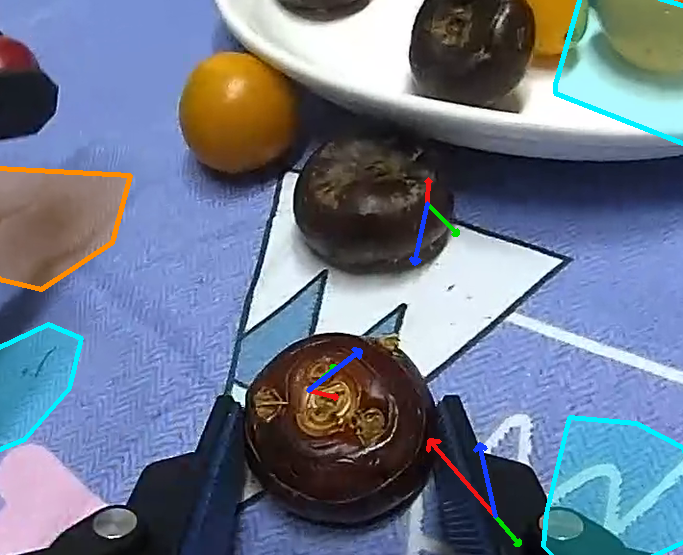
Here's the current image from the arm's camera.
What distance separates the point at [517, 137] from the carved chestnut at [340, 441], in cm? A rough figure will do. 8 centimetres
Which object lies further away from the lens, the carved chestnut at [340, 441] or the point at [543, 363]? the point at [543, 363]
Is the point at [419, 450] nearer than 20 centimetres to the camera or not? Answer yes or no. yes
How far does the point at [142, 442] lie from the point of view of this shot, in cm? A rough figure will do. 13 centimetres
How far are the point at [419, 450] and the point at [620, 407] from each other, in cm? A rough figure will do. 5 centimetres
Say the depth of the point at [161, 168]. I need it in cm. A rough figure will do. 19 centimetres
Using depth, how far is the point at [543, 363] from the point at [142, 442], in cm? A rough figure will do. 10 centimetres
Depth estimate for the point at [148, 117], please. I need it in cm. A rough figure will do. 21 centimetres
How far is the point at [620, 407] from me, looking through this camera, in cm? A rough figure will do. 12 centimetres
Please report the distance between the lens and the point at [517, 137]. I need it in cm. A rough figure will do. 13 centimetres
